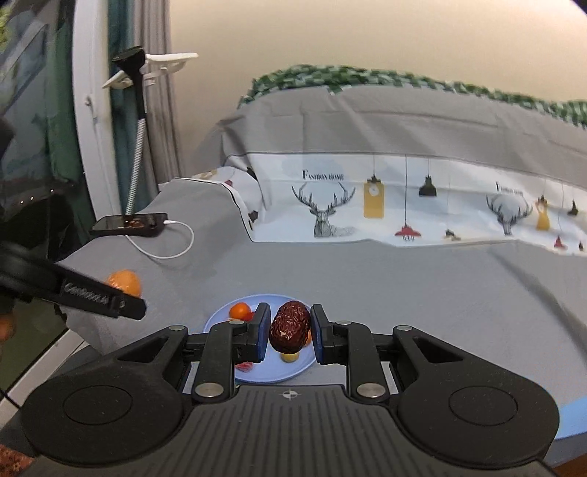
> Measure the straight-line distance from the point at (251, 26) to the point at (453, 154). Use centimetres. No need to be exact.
87
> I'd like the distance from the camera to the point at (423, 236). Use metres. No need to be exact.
0.73
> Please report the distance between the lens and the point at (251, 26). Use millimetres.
809
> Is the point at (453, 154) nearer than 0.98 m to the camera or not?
Yes.
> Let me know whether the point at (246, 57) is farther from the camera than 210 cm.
No.
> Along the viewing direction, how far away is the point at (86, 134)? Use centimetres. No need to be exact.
86
